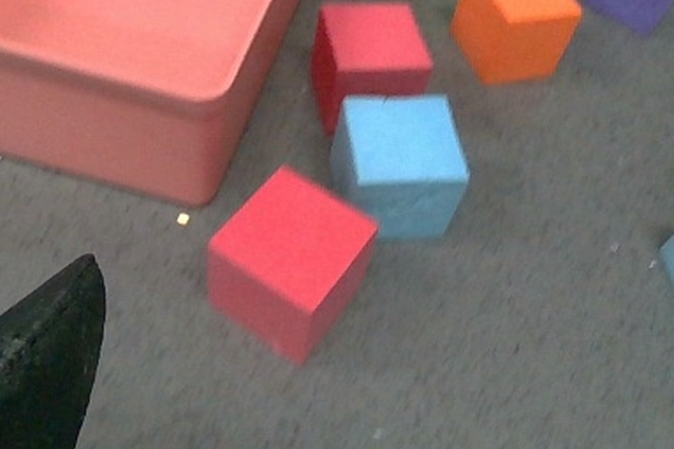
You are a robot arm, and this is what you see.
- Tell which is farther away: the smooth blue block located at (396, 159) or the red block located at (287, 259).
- The smooth blue block.
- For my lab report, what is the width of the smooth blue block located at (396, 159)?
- 3.0 in.
